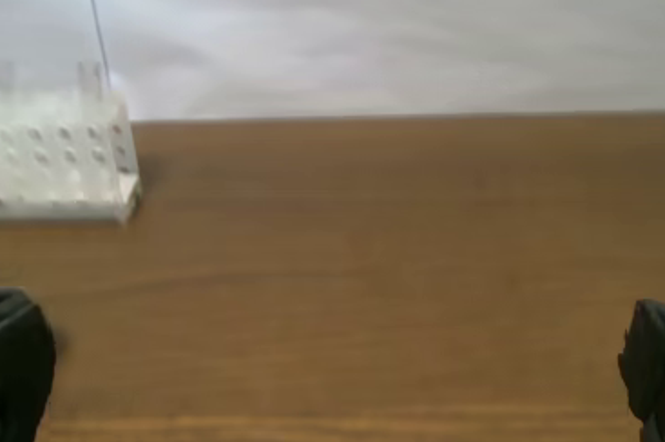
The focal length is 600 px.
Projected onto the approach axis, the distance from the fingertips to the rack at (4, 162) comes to 32cm.
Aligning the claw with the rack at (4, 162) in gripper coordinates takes 26cm to the left and 15cm down.
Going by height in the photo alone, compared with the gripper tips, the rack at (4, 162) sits higher.
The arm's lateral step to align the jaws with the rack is 26cm to the left.
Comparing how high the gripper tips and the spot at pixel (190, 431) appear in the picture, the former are higher.
